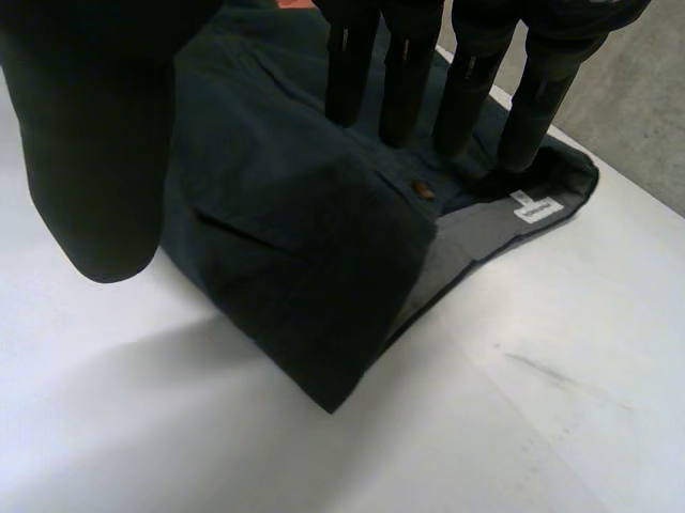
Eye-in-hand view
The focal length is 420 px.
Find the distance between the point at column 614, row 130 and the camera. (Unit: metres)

0.600

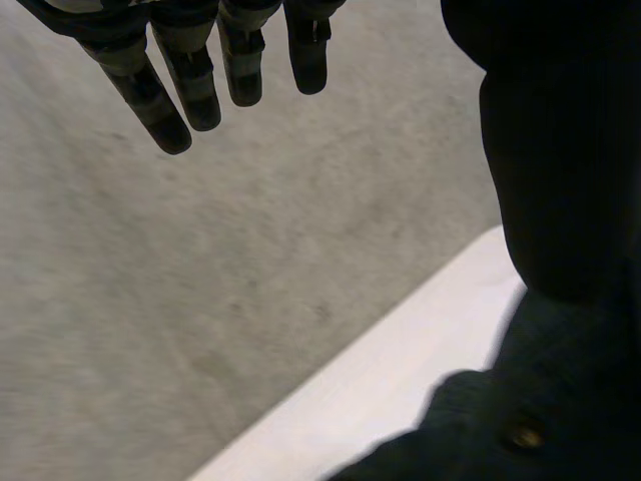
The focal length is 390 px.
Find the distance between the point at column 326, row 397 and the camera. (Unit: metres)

0.528

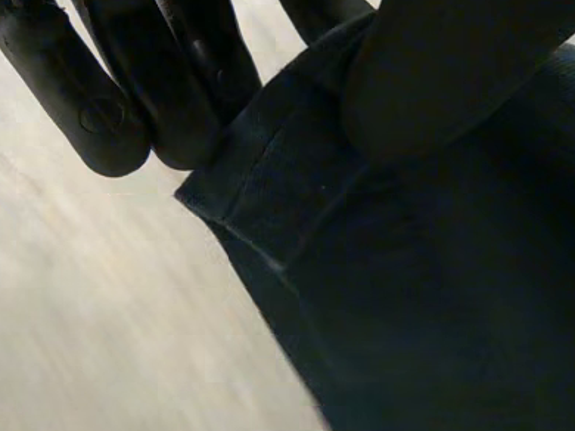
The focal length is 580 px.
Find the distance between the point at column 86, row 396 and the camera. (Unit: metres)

0.556

